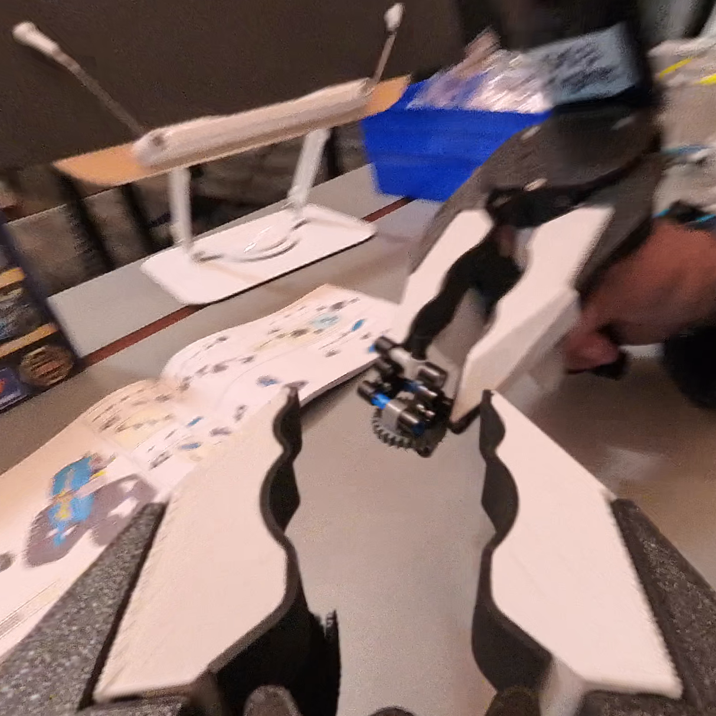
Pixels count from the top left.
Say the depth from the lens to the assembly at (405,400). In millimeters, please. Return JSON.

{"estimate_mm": 169}

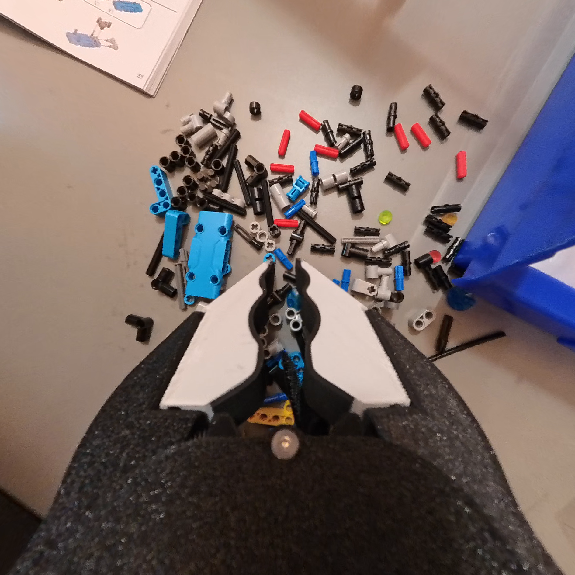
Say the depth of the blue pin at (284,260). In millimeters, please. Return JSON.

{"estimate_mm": 160}

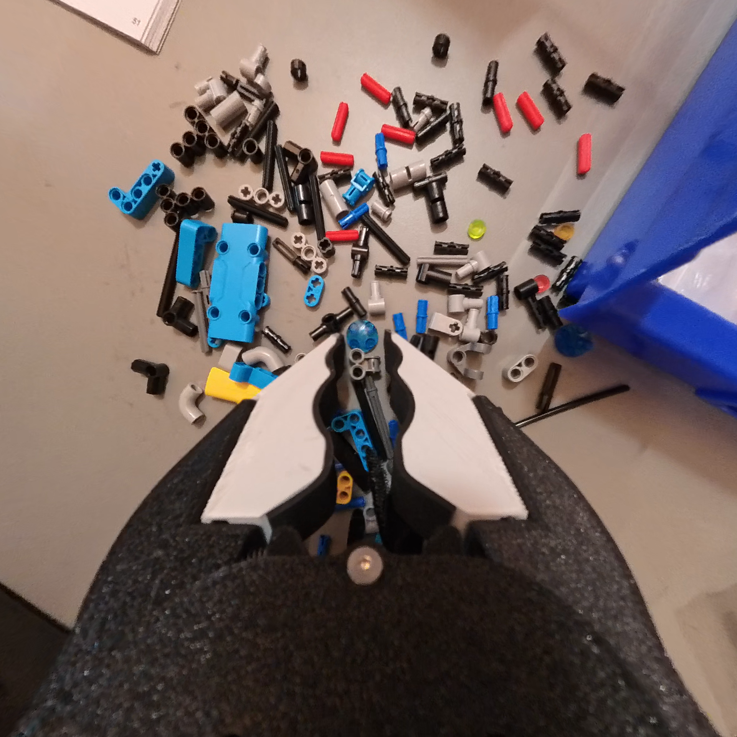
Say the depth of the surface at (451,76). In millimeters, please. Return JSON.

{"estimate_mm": 144}

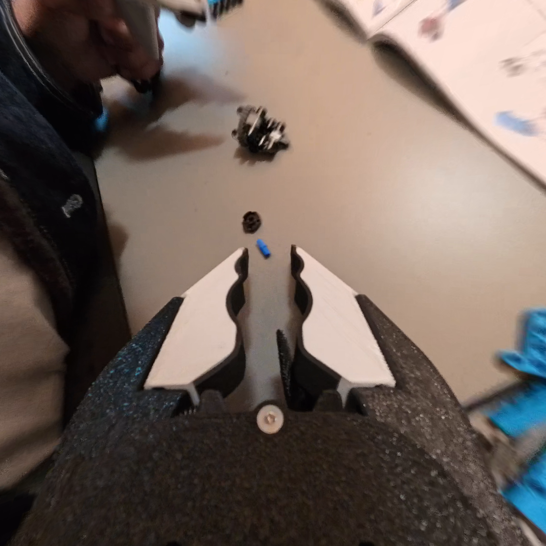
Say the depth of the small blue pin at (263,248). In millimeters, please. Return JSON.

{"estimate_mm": 172}

